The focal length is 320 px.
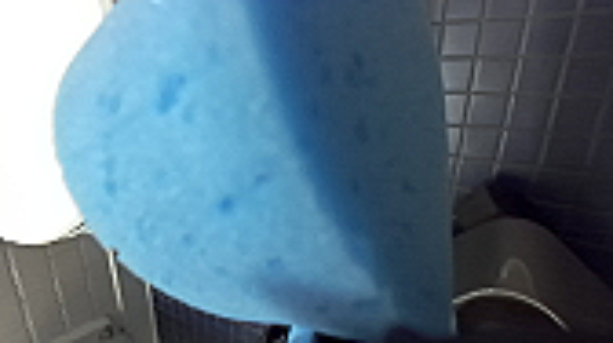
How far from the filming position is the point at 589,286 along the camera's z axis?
284mm

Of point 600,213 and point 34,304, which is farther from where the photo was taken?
point 34,304

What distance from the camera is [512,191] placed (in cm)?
49.5

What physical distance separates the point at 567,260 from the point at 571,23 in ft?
1.040

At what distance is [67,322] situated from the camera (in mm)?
911

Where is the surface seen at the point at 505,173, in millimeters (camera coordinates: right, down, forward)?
(326, -2, 498)

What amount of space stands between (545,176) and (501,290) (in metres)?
0.286

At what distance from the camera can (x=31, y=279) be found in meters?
0.803

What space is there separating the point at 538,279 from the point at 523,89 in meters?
0.301

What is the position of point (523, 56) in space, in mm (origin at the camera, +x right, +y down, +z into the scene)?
(320, -167, 449)

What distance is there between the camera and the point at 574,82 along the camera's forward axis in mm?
427

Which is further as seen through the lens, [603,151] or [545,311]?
[603,151]

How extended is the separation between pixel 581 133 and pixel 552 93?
6.8cm

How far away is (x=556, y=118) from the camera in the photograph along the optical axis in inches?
17.65

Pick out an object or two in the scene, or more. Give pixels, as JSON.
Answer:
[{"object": "bright blue sponge", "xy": [242, 158]}]

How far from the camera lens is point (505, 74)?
1.528 ft

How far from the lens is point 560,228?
480 mm

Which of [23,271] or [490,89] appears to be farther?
[23,271]
